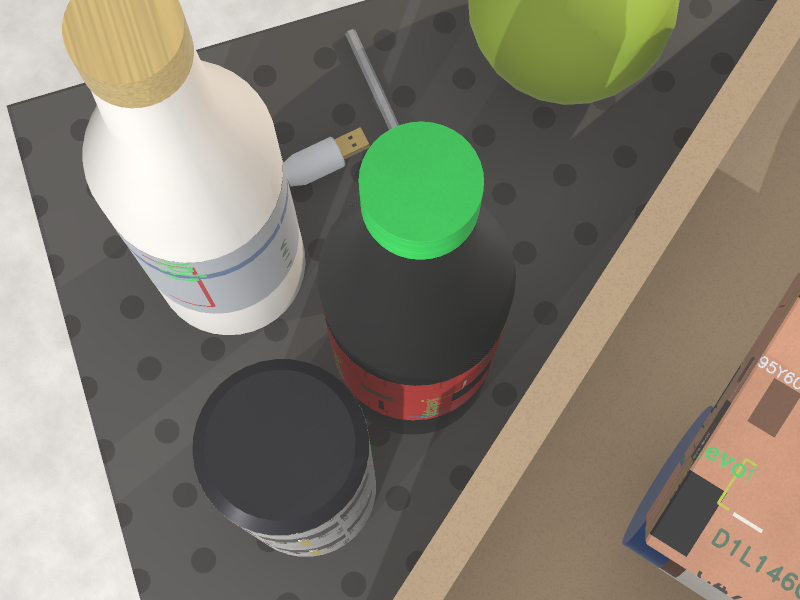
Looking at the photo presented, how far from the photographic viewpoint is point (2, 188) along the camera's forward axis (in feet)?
4.87

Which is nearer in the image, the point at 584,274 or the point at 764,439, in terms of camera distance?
the point at 764,439

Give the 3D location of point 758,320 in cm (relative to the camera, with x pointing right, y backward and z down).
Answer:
(14.2, -56.8, 0.8)

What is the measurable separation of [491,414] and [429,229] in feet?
0.77

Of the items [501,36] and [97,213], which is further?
[97,213]

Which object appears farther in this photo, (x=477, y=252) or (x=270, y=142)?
(x=270, y=142)

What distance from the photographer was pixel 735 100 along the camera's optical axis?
412 mm

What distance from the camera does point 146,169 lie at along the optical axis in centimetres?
40.5

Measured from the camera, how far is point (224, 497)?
42.2 centimetres

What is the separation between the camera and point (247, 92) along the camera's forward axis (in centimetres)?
43.5

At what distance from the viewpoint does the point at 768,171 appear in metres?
0.58

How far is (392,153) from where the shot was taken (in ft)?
1.13

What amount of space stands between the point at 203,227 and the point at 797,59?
0.29 meters

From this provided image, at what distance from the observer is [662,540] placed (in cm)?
43.3

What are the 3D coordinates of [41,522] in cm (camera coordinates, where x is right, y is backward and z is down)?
(-35.2, -140.7, 21.8)

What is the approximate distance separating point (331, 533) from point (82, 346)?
0.15 meters

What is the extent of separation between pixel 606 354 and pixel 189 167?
22.0cm

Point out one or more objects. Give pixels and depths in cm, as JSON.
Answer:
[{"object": "bottle", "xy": [185, 166], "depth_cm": 40.6}, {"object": "plug", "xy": [323, 157], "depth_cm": 57.4}]
